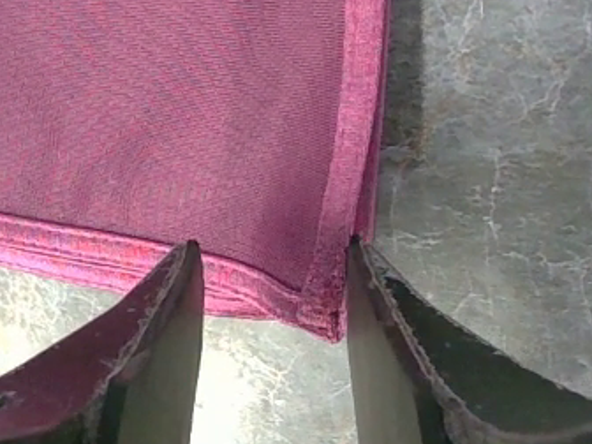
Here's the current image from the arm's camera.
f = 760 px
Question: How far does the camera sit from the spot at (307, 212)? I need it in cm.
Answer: Close to 16 cm.

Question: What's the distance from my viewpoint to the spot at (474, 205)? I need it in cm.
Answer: I'd estimate 15 cm.

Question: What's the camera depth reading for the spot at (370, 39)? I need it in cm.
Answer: 14 cm from the camera.

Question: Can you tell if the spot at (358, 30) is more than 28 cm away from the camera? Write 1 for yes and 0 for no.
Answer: 0

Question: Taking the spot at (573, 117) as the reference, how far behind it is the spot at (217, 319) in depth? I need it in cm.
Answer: Roughly 5 cm.

